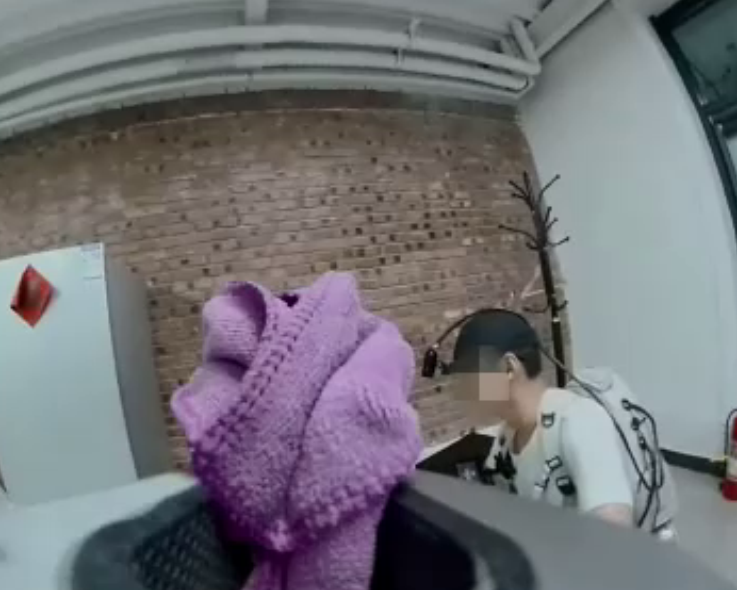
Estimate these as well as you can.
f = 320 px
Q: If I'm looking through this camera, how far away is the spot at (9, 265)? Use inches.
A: ~24.9 in
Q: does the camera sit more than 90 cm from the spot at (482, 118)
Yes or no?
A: Yes
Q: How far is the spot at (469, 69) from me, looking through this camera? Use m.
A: ~1.771 m
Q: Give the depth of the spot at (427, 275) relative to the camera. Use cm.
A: ~184.1 cm
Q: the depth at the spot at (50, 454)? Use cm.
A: ~63.1 cm
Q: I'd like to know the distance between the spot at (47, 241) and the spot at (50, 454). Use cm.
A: ~115.6 cm
